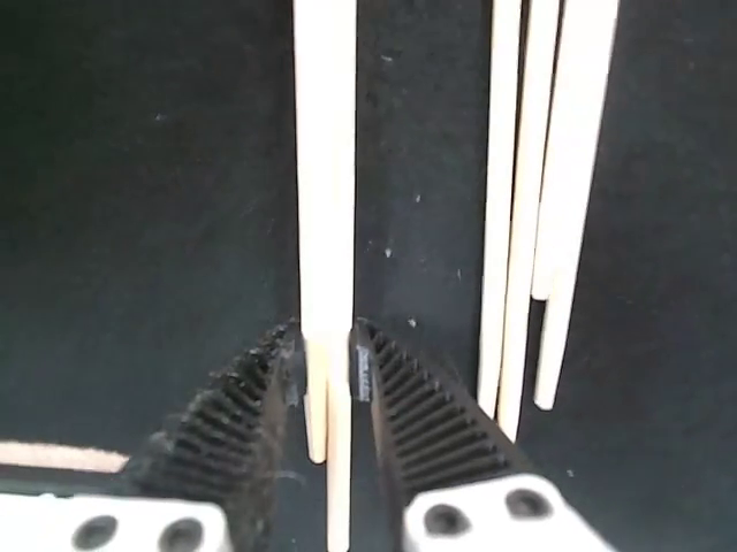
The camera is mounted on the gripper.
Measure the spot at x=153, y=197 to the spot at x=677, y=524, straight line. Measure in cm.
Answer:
Approximately 19.8 cm
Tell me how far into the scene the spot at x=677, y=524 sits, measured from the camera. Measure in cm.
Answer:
Approximately 18.0 cm
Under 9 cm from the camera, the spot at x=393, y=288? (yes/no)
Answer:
No
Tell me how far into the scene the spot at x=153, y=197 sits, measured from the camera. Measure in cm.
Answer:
Approximately 12.6 cm
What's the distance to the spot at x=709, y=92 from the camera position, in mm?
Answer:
Approximately 129 mm
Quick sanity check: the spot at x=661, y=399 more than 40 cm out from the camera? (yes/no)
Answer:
No
